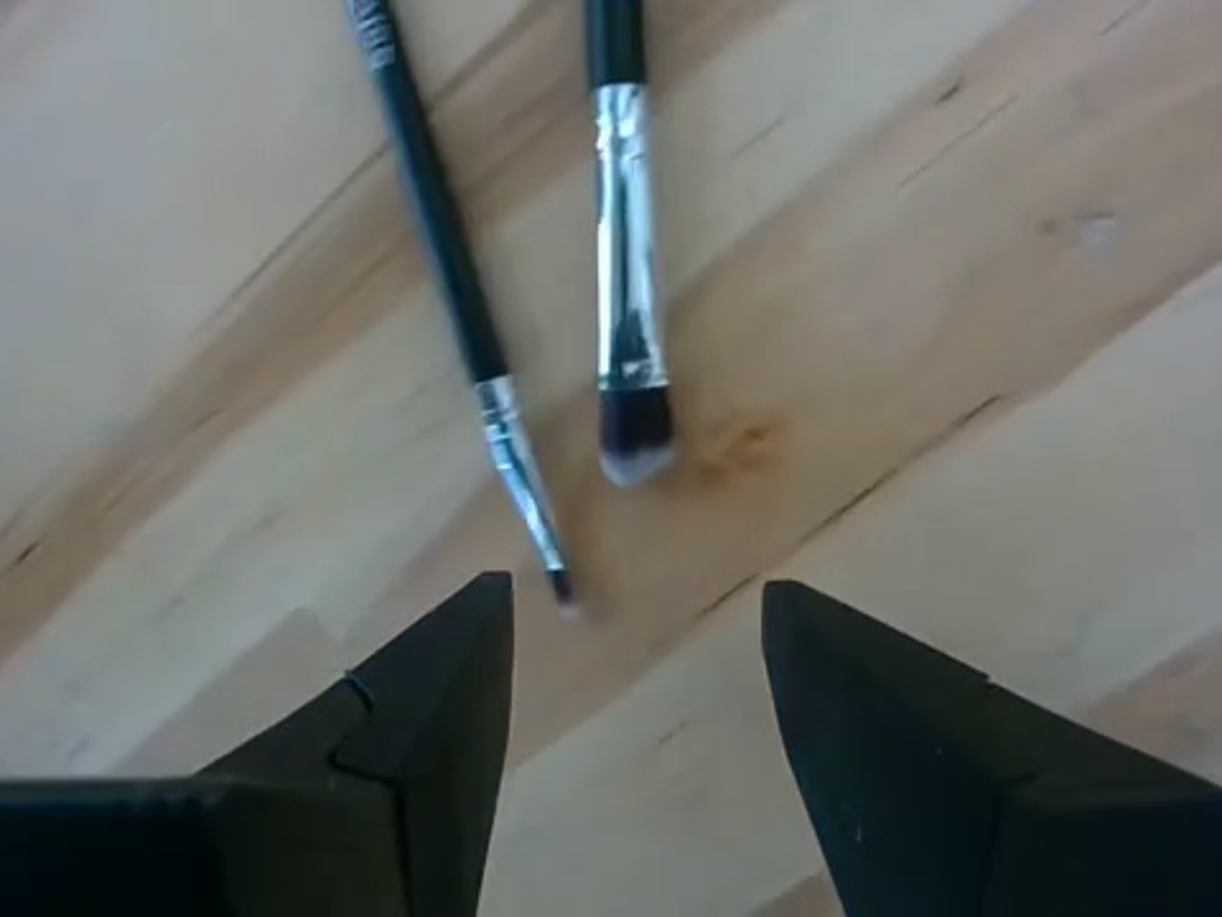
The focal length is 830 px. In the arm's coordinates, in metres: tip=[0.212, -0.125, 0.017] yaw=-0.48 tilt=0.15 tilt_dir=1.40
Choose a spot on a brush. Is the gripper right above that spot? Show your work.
Brush: at (436, 212)
Where the gripper would land: (637, 570)
Error right in the image ≈ -0.029 m
Error up in the image ≈ 0.053 m
Image right, in the arm's axes = (cos(yaw), sin(yaw)) = (cos(-0.48), sin(-0.48)) = (0.887, -0.462)
Image up, in the arm's axes = (-sin(yaw), cos(yaw)) = (0.462, 0.887)
Move = error right · image right + error up · image up = -0.029 · (0.887, -0.462) + 0.053 · (0.462, 0.887) = (-0.001, 0.060) m
New position = tip + move = (0.212, -0.125) + (-0.001, 0.060) = (0.211, -0.065) m
Length of the move = √((-0.001)² + 0.060²) = 0.060 m
Lined up (within 0.02 m)? 0.060 ≥ 0.02, so no
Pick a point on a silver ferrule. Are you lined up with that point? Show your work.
Silver ferrule: at (627, 327)
Where the gripper would land: (637, 570)
Error right in the image ≈ -0.002 m
Error up in the image ≈ 0.038 m
Image right, in the arm's axes = (cos(yaw), sin(yaw)) = (cos(-0.48), sin(-0.48)) = (0.887, -0.462)
Image up, in the arm's axes = (-sin(yaw), cos(yaw)) = (0.462, 0.887)
Move = error right · image right + error up · image up = -0.002 · (0.887, -0.462) + 0.038 · (0.462, 0.887) = (0.016, 0.035) m
New position = tip + move = (0.212, -0.125) + (0.016, 0.035) = (0.228, -0.090) m
Length of the move = √(0.016² + 0.035²) = 0.038 m
Lined up (within 0.02 m)? 0.038 ≥ 0.02, so no
